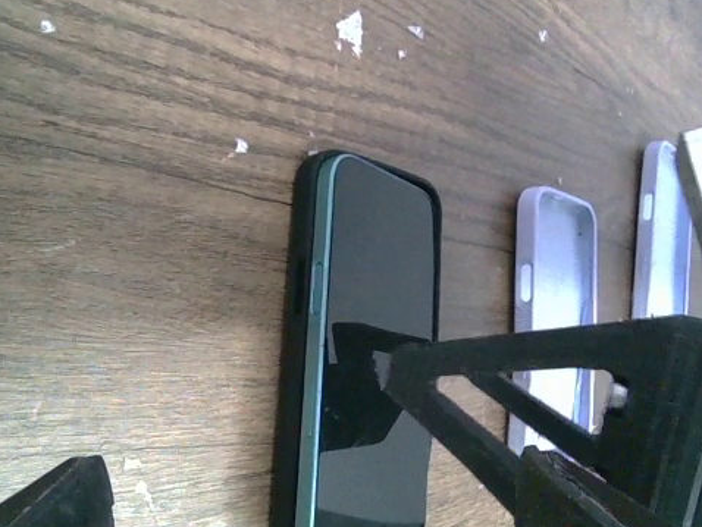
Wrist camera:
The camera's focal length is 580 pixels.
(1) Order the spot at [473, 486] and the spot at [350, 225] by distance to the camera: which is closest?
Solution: spot at [350, 225]
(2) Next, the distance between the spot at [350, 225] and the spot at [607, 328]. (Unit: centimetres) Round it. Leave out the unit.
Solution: 10
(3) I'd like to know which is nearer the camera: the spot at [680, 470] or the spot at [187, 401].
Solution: spot at [680, 470]
